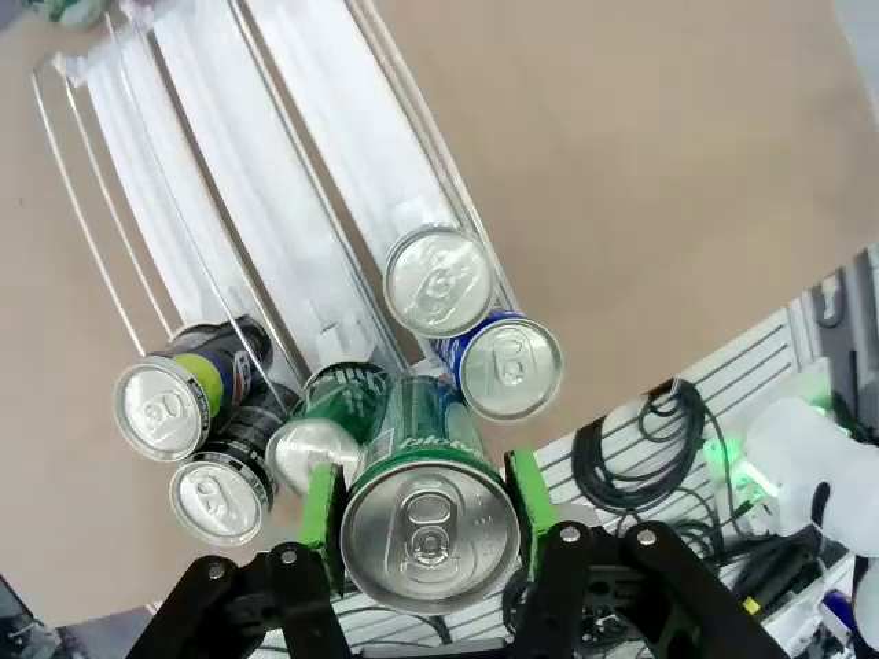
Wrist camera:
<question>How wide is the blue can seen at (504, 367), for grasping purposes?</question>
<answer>2 in</answer>
